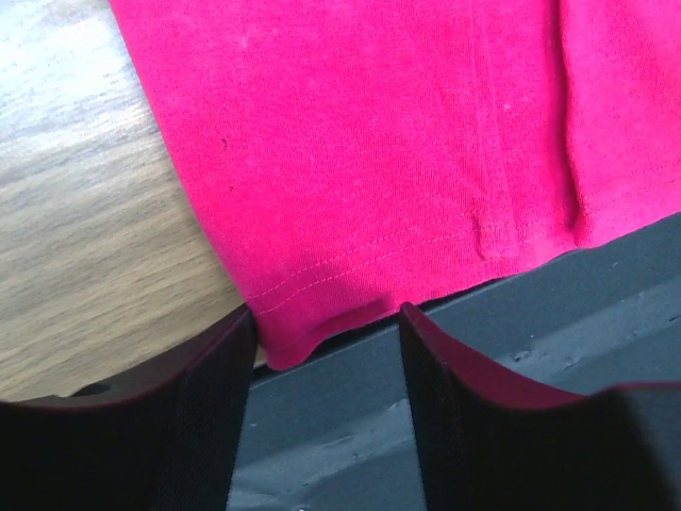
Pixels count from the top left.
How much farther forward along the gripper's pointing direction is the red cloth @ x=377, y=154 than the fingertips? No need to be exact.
3 cm
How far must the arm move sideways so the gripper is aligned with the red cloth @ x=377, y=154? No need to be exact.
right: 2 cm
